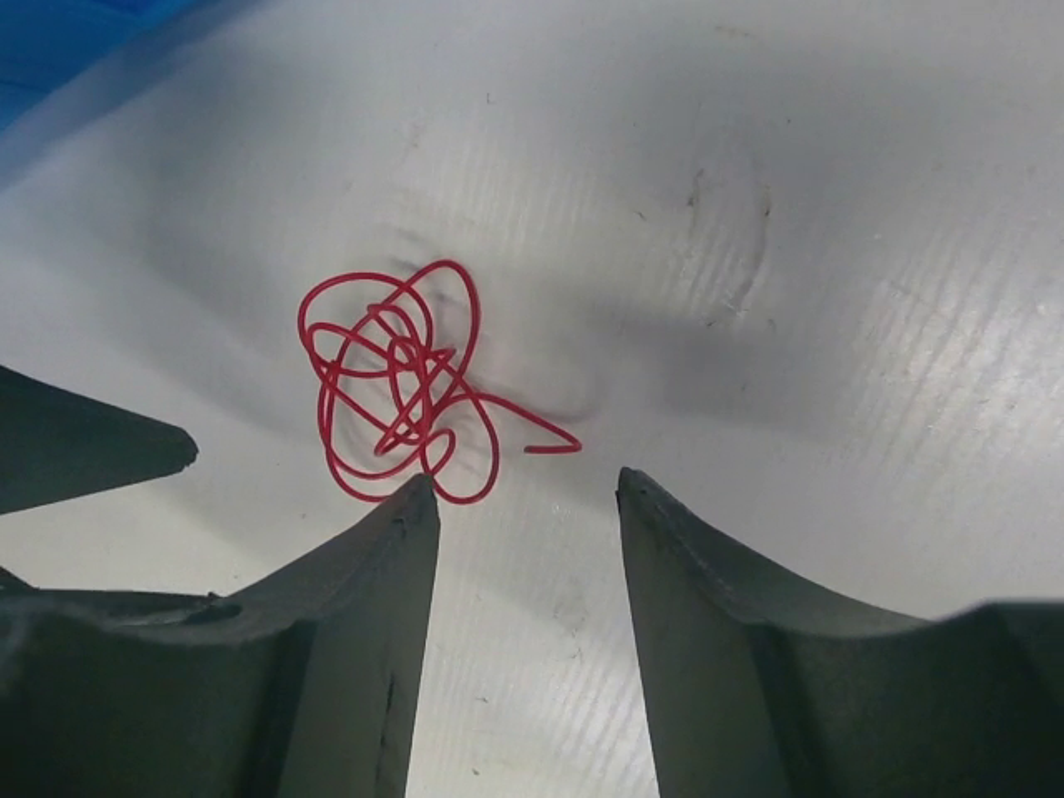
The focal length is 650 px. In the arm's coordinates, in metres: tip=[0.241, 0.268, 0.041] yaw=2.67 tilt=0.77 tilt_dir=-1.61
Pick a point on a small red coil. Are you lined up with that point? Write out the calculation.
Small red coil: at (411, 353)
Where the gripper would land if lowered straight down: (572, 451)
Error right in the picture ≈ -0.048 m
Error up in the picture ≈ 0.025 m
Picture right, in the arm's axes = (cos(yaw), sin(yaw)) = (cos(2.67), sin(2.67)) = (-0.891, 0.454)
Picture up, in the arm's axes = (-sin(yaw), cos(yaw)) = (-0.454, -0.891)
Move = error right × picture right + error up × picture up = -0.048 × (-0.891, 0.454) + 0.025 × (-0.454, -0.891) = (0.031, -0.044) m
Goal = tip + move = (0.241, 0.268) + (0.031, -0.044) = (0.272, 0.224) m
Length of the move = √(0.031² + (-0.044)²) = 0.054 m
Lined up (within 0.02 m)? 0.054 ≥ 0.02, so no
